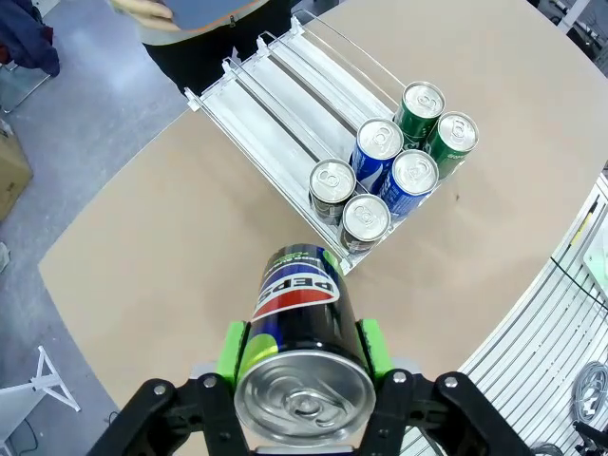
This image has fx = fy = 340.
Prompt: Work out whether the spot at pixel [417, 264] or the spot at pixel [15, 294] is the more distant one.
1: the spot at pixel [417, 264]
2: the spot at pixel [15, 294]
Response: 2

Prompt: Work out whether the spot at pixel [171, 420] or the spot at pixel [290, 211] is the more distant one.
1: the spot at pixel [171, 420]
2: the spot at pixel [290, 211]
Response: 2

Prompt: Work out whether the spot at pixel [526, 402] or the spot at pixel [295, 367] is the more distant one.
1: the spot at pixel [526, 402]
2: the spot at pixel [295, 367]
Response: 1

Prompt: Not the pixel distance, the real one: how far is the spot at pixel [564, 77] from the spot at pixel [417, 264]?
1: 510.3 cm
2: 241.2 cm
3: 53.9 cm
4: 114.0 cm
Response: 3

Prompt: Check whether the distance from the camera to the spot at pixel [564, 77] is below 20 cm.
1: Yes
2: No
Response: 2

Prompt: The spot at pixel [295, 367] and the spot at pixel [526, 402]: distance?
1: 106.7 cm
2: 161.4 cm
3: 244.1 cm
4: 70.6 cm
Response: 4

